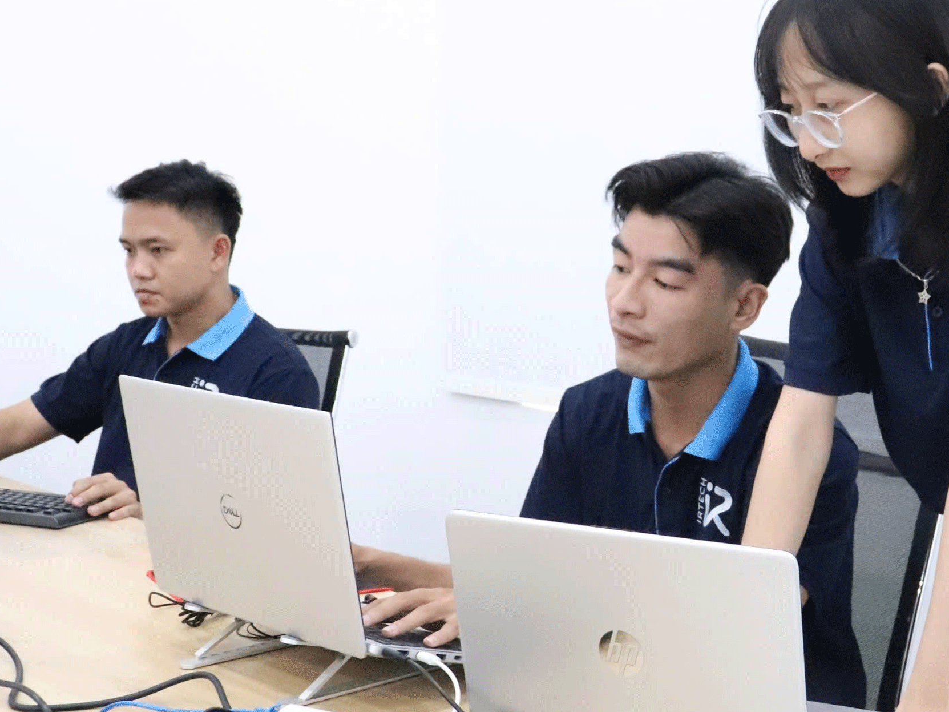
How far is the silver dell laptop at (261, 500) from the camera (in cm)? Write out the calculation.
Edge pixels: (125, 376), (366, 655)
True size ≈ 37.7 cm
Size in pixels = √((366 - 125)² + (655 - 376)²) = 369 px
Focal length ≈ 1330 px
Distance from the camera = focal length · true size / size in pixels = 1330 · 37.7 / 369 = 135.9 cm
